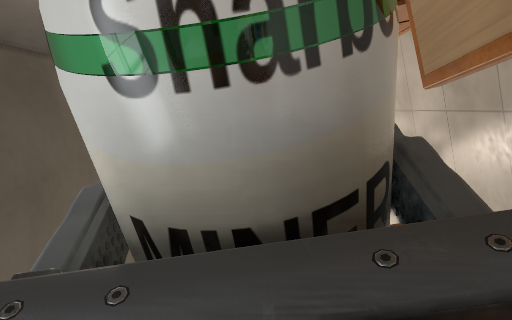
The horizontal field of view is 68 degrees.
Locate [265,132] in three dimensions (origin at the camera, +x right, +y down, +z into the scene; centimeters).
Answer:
(0.2, -0.5, 7.5)

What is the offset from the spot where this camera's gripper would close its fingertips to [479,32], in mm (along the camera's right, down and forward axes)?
(242, -131, 243)

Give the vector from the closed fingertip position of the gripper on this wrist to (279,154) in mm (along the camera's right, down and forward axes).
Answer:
(7, 5, -86)

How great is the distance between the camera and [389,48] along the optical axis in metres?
0.086

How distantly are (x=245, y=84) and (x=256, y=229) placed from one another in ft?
0.112

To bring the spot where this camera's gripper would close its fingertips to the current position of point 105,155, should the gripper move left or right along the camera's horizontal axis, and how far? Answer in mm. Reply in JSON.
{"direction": "left", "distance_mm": 33}

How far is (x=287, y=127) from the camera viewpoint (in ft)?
0.247

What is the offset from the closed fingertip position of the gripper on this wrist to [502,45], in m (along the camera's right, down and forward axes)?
(0.247, -0.108, 0.213)

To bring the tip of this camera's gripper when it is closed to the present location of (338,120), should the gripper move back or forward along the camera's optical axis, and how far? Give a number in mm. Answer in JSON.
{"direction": "back", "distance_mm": 84}

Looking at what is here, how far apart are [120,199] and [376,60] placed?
0.227 ft

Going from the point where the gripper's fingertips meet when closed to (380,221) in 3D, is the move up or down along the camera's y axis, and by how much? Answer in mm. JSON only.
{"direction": "down", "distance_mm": 23}

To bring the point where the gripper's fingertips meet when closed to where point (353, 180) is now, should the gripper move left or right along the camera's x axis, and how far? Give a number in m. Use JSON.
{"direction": "right", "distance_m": 0.025}

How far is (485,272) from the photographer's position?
0.064m

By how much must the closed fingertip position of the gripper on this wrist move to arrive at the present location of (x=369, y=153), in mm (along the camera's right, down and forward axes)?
(29, 4, -73)

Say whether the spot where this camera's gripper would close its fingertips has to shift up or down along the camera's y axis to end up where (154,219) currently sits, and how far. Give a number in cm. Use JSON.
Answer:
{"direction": "down", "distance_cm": 2.0}

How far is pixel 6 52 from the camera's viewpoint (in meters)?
2.352

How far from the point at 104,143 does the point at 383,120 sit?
0.215 ft

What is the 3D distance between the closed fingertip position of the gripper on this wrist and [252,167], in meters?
0.086

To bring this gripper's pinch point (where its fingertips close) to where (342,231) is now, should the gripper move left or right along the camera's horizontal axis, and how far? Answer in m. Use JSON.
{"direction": "right", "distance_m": 0.024}

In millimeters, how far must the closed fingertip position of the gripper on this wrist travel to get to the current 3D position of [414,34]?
518
